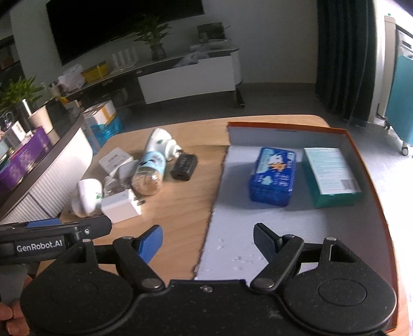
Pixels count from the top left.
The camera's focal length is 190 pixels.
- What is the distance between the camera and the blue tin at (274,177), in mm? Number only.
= 232
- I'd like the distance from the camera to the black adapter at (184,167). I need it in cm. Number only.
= 29.7
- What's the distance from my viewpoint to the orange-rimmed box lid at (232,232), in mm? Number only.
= 221
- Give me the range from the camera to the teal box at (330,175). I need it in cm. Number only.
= 21.7
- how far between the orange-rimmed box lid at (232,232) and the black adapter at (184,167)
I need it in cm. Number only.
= 12.9
